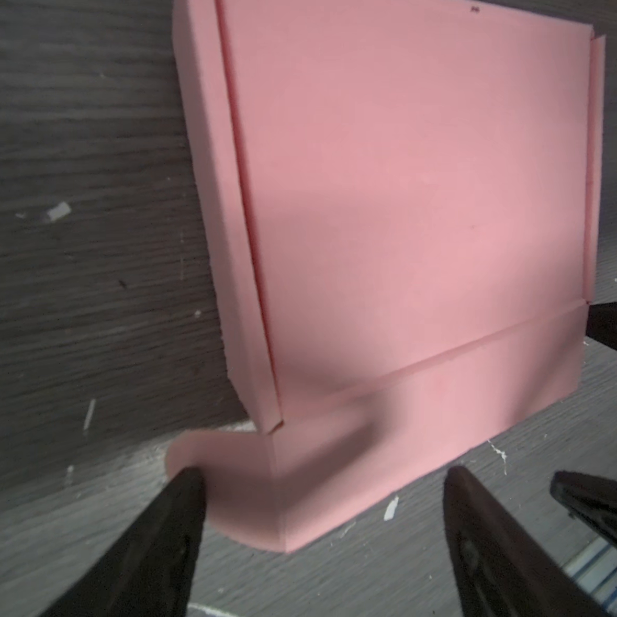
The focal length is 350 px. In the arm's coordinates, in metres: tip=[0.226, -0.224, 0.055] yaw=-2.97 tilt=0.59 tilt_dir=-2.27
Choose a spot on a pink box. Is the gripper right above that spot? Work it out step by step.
Pink box: at (392, 118)
Where the gripper would land: (308, 481)
Error right in the picture ≈ 0.023 m
Error up in the picture ≈ 0.093 m
Picture right, in the arm's axes = (cos(yaw), sin(yaw)) = (cos(-2.97), sin(-2.97)) = (-0.985, -0.171)
Picture up, in the arm's axes = (-sin(yaw), cos(yaw)) = (0.171, -0.985)
Move = error right × picture right + error up × picture up = 0.023 × (-0.985, -0.171) + 0.093 × (0.171, -0.985) = (-0.007, -0.096) m
Goal = tip + move = (0.226, -0.224) + (-0.007, -0.096) = (0.219, -0.320) m
Length of the move = √((-0.007)² + (-0.096)²) = 0.096 m
Lined up (within 0.02 m)? 0.096 ≥ 0.02, so no
